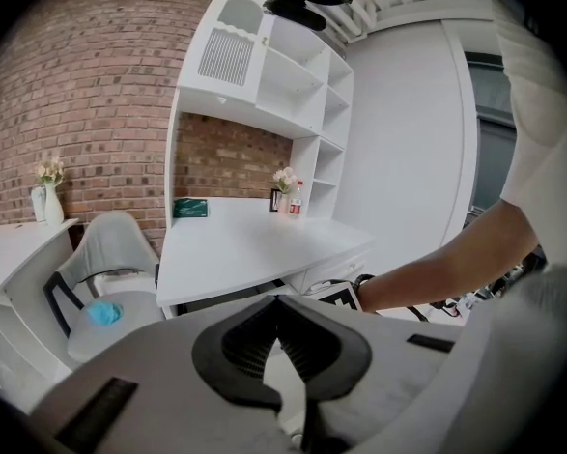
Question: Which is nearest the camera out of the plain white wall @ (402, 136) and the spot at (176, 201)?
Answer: the spot at (176, 201)

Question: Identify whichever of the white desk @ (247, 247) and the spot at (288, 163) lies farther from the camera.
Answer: the spot at (288, 163)

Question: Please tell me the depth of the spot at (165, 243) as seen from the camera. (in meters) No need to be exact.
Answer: 0.37 meters

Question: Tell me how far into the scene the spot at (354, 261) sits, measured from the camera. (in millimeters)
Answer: 695 millimeters

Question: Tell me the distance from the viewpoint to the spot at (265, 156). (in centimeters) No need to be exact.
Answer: 92 centimeters

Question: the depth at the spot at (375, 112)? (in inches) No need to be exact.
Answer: 37 inches

